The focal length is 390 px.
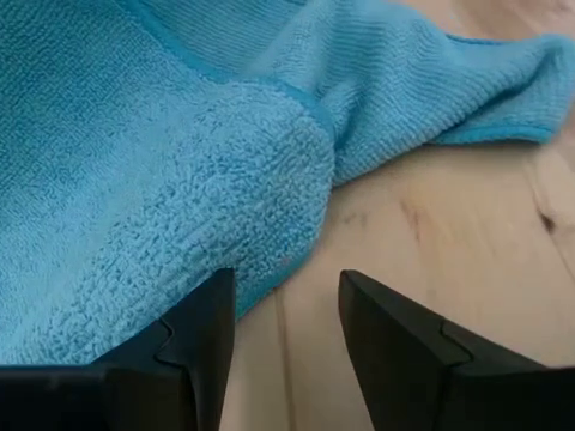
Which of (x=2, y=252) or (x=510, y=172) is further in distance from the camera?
(x=2, y=252)

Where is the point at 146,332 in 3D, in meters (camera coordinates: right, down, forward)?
(-0.025, 0.021, 0.066)

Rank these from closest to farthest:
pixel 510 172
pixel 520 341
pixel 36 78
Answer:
pixel 520 341, pixel 510 172, pixel 36 78

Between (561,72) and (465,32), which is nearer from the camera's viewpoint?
(561,72)

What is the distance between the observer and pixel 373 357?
84 mm

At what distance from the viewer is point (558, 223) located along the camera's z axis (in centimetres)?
9.4

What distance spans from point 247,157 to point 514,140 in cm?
7.7

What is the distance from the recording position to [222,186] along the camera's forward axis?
11.0 centimetres

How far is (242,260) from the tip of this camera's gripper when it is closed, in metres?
0.016

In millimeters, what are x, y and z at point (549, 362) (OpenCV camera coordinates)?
(53, 30, 82)

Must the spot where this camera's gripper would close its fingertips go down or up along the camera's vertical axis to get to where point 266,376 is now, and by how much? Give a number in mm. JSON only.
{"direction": "down", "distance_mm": 22}

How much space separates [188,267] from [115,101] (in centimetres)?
8.4

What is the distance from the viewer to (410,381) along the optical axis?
0.228 ft

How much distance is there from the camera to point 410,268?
10.0cm

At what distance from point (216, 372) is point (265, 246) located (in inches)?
1.75

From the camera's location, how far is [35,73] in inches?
5.23

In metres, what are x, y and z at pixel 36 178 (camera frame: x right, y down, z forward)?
(-0.096, -0.014, 0.140)

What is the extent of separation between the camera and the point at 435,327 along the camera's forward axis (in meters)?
0.073

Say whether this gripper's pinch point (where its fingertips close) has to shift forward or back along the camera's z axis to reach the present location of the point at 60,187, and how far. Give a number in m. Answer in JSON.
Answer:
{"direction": "forward", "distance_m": 0.033}

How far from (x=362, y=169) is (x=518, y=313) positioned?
58 millimetres

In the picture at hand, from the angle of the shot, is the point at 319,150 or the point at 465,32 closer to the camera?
the point at 319,150

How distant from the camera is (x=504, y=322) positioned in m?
0.086

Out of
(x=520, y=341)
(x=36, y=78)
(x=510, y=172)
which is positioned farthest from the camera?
(x=36, y=78)

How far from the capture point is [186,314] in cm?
7.4

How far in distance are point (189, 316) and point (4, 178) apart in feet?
0.370

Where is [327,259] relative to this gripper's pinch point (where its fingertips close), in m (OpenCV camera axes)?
(0.010, -0.007, 0.005)
